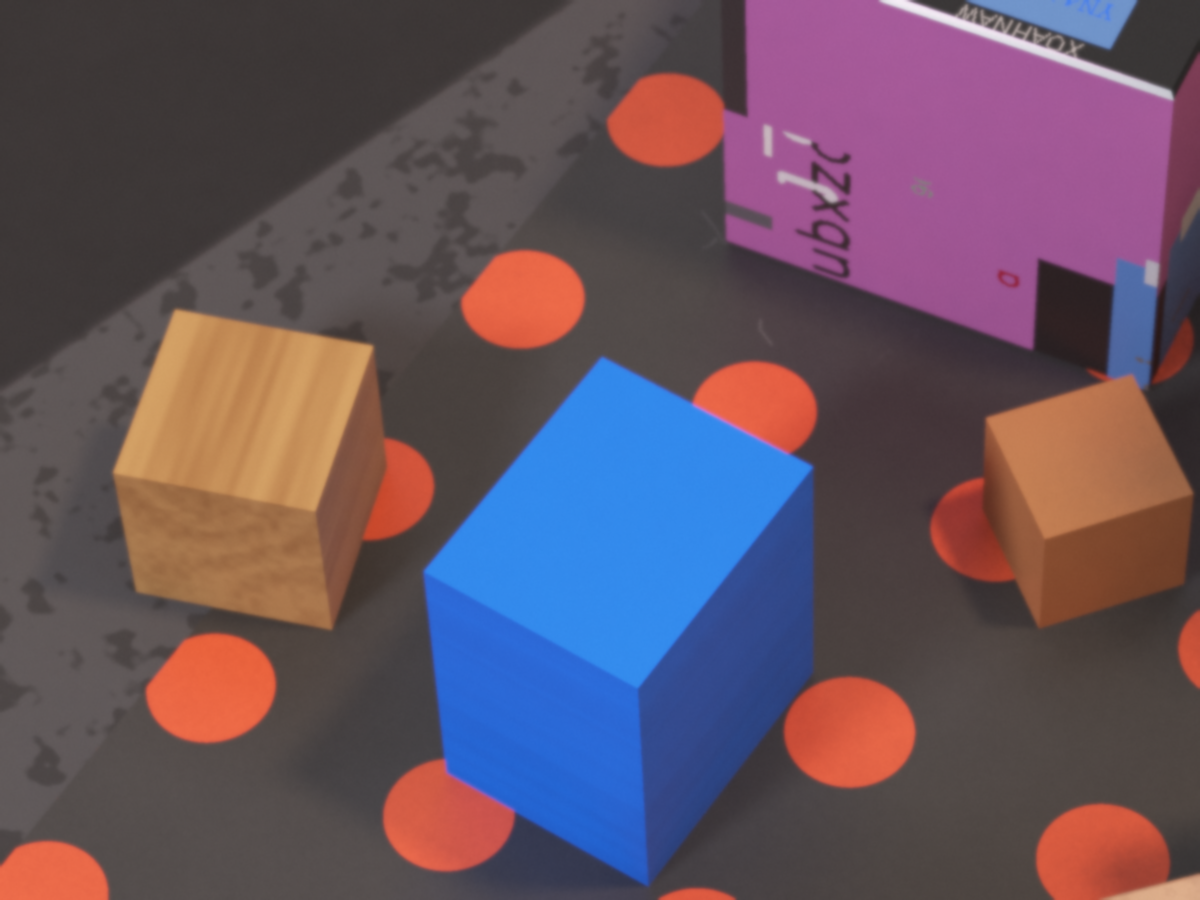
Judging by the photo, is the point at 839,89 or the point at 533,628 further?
the point at 839,89

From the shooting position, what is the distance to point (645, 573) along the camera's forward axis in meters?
0.70

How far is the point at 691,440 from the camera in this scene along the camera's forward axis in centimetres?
71.2

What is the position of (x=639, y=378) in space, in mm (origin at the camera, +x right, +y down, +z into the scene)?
(6, -10, 719)

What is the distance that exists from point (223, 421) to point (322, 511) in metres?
0.02

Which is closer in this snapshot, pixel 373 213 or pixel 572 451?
pixel 572 451

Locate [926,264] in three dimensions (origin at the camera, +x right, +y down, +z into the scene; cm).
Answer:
(5.1, -2.9, 78.0)

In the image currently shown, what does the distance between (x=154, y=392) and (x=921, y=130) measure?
4.77 inches

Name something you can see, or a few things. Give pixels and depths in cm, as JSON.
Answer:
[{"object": "block", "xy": [623, 619], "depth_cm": 69.5}]

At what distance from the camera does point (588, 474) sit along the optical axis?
0.71 meters

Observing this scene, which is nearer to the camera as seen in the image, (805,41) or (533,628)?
(533,628)

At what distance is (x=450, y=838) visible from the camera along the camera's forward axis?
0.74 m

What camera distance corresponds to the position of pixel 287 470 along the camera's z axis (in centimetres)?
73.8

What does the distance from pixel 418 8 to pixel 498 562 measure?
1.24 meters

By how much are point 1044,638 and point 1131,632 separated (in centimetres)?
1.3

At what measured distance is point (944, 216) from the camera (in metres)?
0.77

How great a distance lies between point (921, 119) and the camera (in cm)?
75.2

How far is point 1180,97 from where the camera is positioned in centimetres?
72.6
